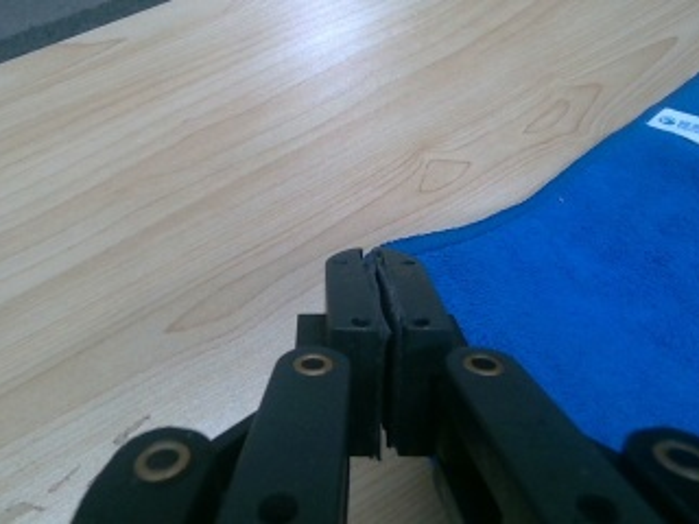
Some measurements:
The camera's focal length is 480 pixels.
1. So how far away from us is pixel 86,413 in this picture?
164 mm
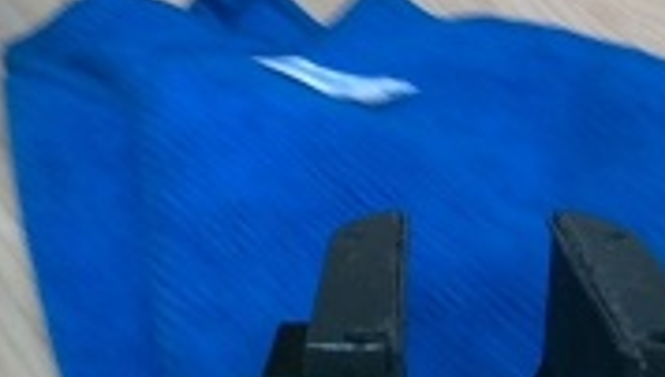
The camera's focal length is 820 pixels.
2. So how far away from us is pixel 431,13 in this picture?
232 mm
